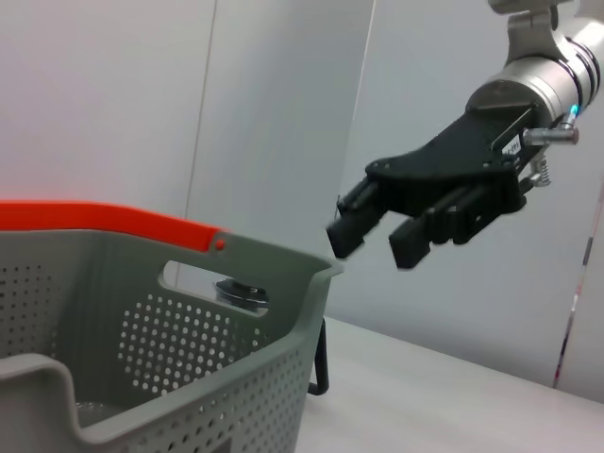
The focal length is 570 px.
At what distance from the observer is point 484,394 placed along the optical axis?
0.737 metres

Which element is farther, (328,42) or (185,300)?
(328,42)

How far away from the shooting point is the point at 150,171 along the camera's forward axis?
0.583 m

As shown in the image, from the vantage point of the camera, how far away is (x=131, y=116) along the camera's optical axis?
21.57 inches

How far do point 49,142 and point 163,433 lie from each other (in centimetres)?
31.2

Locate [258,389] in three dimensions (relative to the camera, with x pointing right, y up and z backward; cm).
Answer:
(-2.1, -9.0, -32.6)

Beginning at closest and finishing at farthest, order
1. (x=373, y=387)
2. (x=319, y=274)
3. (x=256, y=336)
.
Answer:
1. (x=319, y=274)
2. (x=256, y=336)
3. (x=373, y=387)

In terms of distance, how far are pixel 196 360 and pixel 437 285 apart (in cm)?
53.2

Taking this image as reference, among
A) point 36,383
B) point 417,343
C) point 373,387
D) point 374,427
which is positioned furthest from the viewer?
point 417,343

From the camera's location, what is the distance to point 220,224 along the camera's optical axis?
27.81 inches

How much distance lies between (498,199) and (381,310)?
60.0 centimetres

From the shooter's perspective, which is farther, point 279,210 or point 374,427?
point 279,210

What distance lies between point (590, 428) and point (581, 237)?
0.283 metres

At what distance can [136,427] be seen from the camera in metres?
0.223

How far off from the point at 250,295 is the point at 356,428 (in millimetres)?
171

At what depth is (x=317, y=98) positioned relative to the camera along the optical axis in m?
0.854

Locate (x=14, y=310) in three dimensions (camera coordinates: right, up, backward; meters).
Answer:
(-0.224, -0.064, -0.463)

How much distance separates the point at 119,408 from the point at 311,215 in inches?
18.60

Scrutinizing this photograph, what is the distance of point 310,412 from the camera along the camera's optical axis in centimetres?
59.8

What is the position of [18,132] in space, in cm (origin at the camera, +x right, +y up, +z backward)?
(-21.5, 7.6, -45.0)

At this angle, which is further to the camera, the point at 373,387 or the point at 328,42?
the point at 328,42

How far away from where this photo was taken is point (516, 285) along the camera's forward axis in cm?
88.1

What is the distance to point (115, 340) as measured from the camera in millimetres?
521
